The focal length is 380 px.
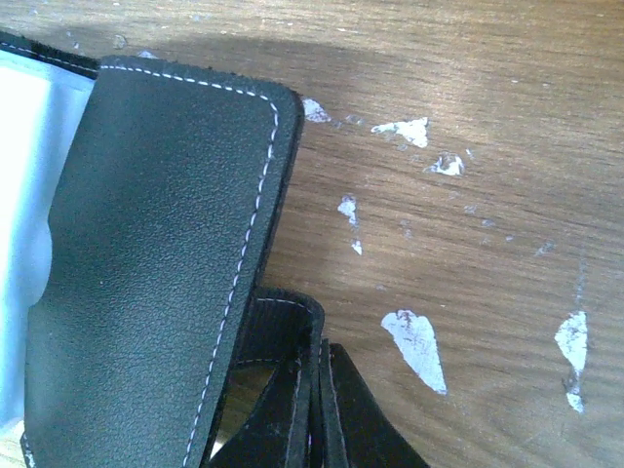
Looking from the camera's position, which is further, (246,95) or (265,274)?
(265,274)

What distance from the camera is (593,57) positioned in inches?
3.17

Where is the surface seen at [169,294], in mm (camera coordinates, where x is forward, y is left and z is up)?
(82, 31, -13)

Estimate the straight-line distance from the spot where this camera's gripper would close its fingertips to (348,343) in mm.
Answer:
10

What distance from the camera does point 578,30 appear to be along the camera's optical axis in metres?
0.081

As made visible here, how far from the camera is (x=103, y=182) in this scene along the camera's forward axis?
0.289ft

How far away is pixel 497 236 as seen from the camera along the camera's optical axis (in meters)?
0.087

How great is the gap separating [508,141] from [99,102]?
0.312 ft

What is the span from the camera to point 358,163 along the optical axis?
93mm

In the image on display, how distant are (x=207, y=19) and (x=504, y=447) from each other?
13.0 cm

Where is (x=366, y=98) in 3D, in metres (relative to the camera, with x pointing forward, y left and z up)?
(0.092, -0.013, 0.033)

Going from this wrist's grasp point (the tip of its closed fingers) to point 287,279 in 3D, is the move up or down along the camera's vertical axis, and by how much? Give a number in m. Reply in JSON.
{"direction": "up", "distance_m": 0.022}

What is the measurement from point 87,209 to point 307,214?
0.173 ft

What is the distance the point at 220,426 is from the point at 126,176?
0.071 meters

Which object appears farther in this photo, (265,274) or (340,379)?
(265,274)

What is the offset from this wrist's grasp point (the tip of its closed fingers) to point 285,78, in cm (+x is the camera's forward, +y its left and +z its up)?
(0.0, 0.8, 7.2)

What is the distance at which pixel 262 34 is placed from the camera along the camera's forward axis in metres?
0.097

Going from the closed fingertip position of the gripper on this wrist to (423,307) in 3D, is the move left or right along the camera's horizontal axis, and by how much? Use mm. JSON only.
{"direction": "right", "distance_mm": 26}

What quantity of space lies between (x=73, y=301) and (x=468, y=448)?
0.101 metres

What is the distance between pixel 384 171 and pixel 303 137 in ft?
0.072

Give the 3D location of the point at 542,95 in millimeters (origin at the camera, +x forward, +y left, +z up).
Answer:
(83, -50, 31)

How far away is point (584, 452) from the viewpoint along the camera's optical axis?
85mm

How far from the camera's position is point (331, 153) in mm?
94

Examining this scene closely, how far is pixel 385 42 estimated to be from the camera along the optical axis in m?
0.090
